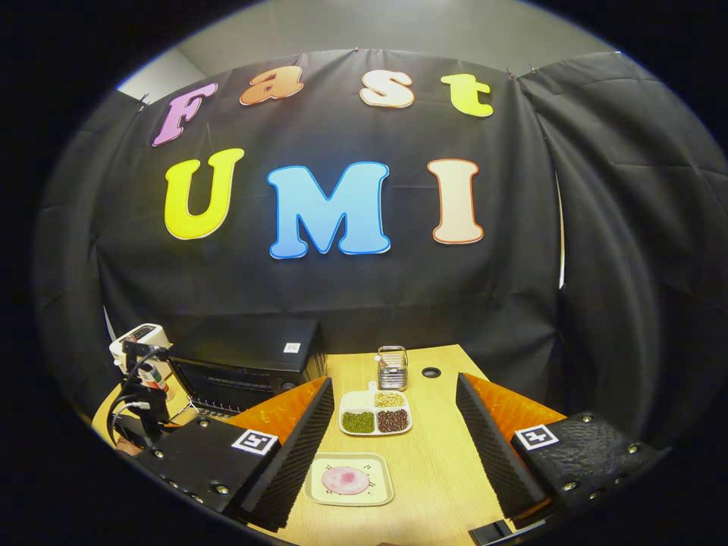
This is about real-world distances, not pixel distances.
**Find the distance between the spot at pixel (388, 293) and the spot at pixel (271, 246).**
36.7 cm

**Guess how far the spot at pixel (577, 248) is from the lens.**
54.6 cm

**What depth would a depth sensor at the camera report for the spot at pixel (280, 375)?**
38.4 cm

